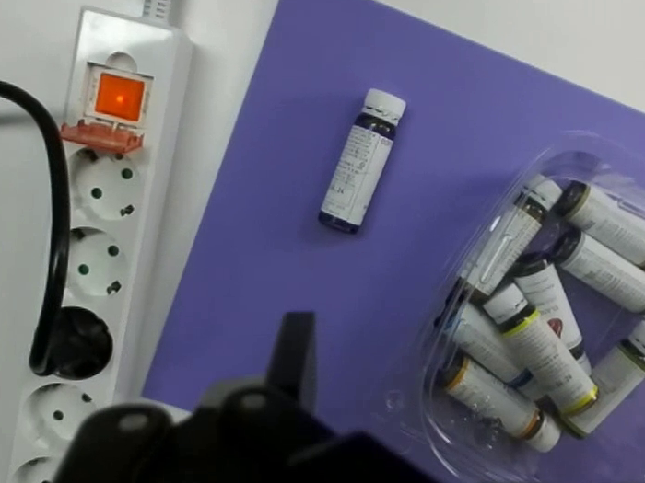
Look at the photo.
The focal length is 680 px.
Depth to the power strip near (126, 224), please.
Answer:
14.0 in
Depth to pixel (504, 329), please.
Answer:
14.5 in
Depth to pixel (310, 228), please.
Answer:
15.4 in
